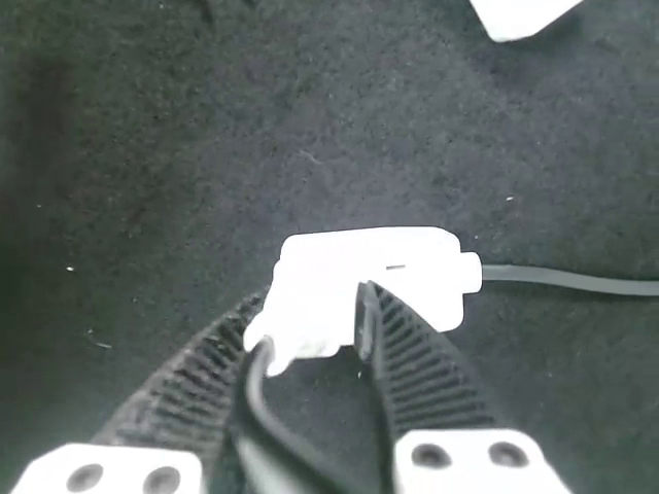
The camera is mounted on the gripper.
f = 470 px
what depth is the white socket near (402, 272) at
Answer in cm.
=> Somewhere near 12.9 centimeters.
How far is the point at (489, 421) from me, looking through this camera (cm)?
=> The camera is 8.3 centimeters from the point at (489, 421).
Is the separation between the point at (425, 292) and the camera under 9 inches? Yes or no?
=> Yes
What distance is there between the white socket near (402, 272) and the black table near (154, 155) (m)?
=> 0.079 meters or so.
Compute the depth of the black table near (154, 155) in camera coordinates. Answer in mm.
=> Looks like 137 millimeters.
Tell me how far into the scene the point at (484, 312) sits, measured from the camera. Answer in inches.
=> That's 5.7 inches.
